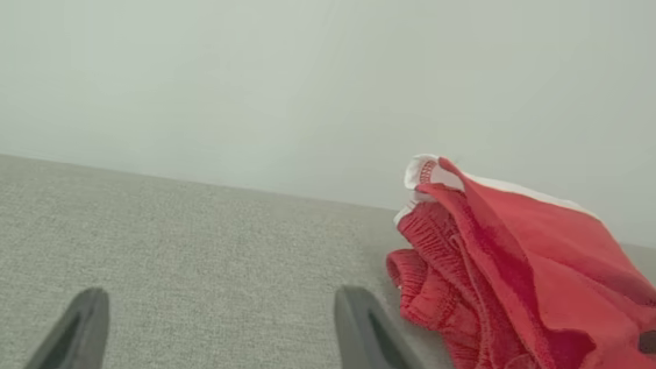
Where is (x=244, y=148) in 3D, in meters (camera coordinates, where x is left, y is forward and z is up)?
(0.088, 0.603, 0.038)

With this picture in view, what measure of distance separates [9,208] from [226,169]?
0.972ft

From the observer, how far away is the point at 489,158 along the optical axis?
658mm

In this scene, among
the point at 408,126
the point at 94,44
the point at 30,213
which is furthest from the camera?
the point at 408,126

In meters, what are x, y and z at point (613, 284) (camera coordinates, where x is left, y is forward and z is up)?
(-0.138, 0.297, -0.050)

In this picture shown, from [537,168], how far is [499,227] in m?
0.41

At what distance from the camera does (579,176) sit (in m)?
0.68

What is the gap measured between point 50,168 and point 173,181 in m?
0.10

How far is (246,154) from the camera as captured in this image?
1.983 feet

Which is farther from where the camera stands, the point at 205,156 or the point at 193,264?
the point at 205,156

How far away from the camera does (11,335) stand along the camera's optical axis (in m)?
0.22

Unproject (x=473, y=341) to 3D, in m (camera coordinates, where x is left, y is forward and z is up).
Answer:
(-0.068, 0.270, -0.074)

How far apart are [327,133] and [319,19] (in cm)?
11.0

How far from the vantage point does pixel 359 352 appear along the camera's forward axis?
3.61 inches

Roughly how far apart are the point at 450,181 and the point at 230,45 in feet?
1.06

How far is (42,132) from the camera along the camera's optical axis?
1.821ft

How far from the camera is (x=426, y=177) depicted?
322 mm

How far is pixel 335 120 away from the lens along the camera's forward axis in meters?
0.61

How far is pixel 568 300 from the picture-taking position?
26.4cm

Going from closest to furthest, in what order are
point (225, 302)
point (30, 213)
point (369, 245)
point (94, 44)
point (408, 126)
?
point (225, 302)
point (30, 213)
point (369, 245)
point (94, 44)
point (408, 126)

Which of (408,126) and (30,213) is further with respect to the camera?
(408,126)

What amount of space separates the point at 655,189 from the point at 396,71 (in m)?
0.33

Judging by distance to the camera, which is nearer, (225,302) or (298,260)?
(225,302)
